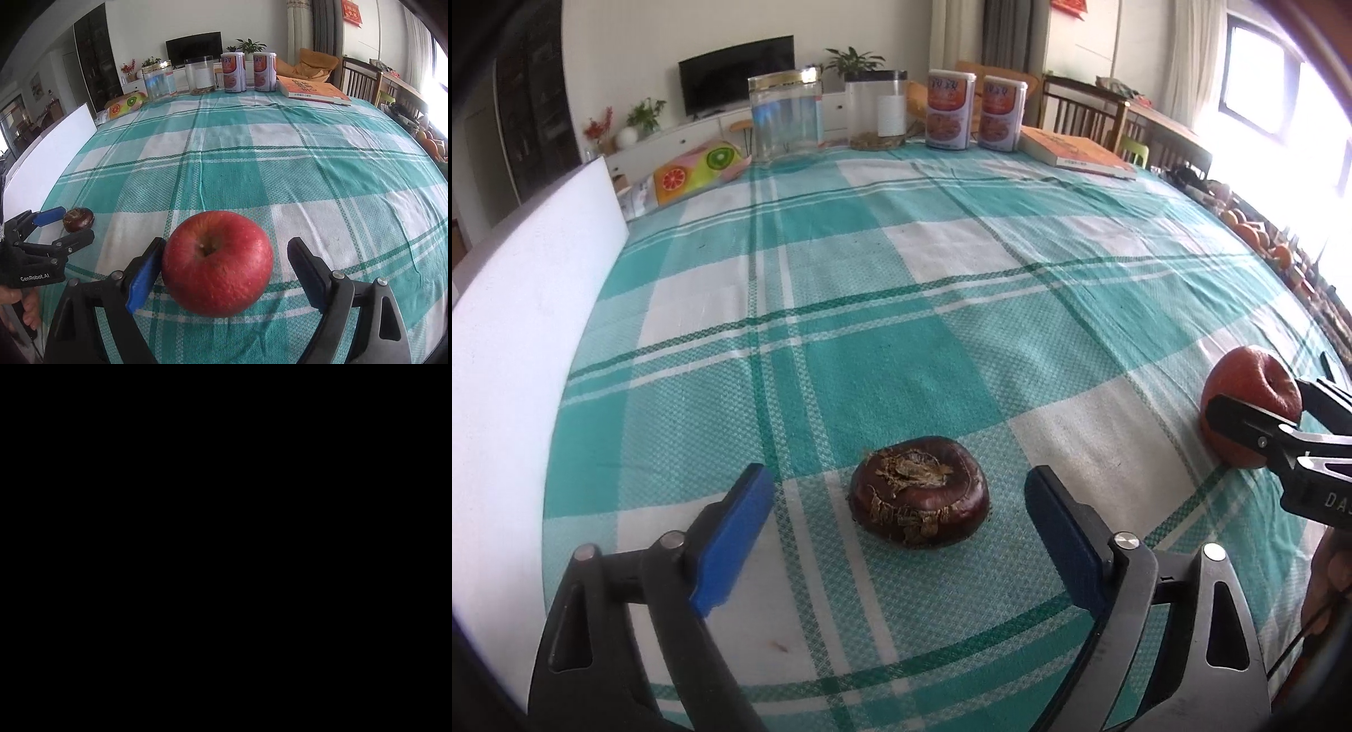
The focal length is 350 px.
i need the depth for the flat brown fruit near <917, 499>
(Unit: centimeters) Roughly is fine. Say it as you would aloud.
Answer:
Ten centimetres
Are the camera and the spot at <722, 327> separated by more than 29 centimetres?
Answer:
No
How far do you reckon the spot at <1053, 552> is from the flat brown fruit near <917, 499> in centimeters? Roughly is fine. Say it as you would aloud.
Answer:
Four centimetres
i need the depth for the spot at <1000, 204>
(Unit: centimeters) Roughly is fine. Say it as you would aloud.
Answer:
Twenty-nine centimetres
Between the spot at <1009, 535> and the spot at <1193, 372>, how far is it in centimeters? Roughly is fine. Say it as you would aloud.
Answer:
Seventeen centimetres
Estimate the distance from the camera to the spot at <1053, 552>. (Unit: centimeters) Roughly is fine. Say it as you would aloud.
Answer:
Eight centimetres
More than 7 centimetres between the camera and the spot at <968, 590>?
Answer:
Yes
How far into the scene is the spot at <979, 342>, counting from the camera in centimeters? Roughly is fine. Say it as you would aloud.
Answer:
Seventeen centimetres
